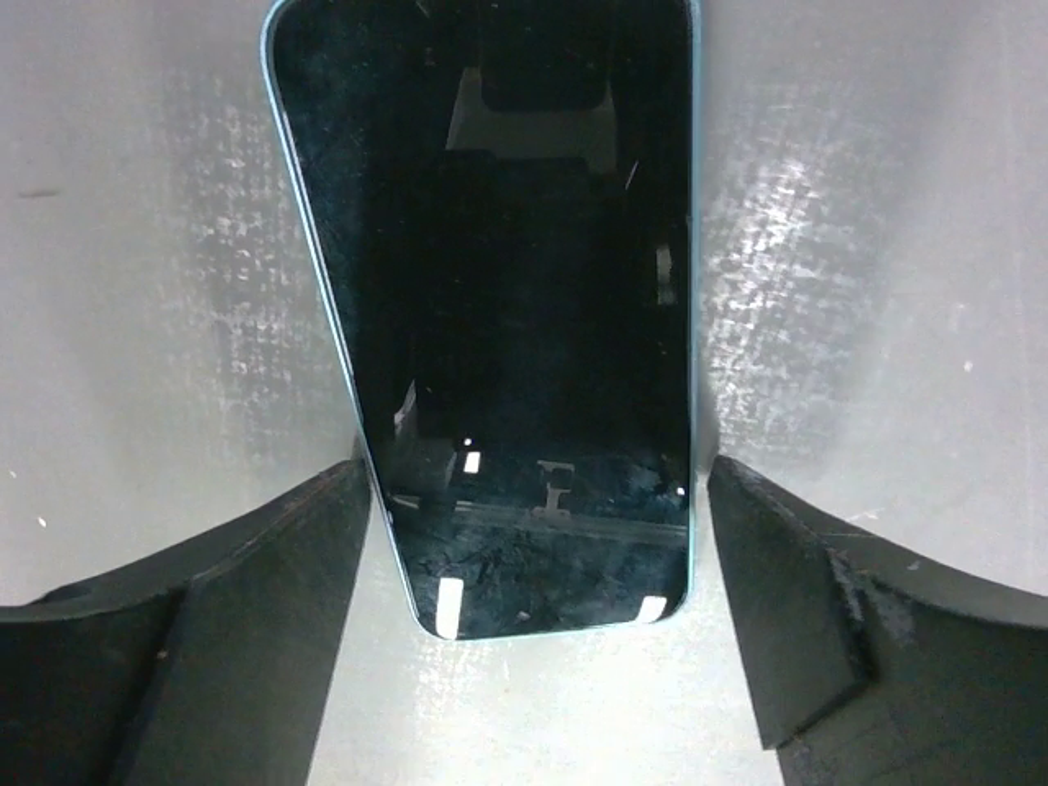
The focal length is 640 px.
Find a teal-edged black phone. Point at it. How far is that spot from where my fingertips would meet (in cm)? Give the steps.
Where the fingertips would meet: at (536, 476), depth ≈ 14.9 cm
Teal-edged black phone: at (524, 279), depth ≈ 12.6 cm
Forward = object depth − fingertip depth = 12.6 − 14.9 = -2.3 cm
Right of the fingertips ≈ -0.2 cm
Down from the fingertips ≈ -4.2 cm
Straight-line distance = √(forward² + right² + down²) = √((-2.3)² + (-0.2)² + (-4.2)²) = 4.8 cm
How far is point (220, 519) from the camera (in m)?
0.160
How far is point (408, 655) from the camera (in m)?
0.186
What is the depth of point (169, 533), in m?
0.162
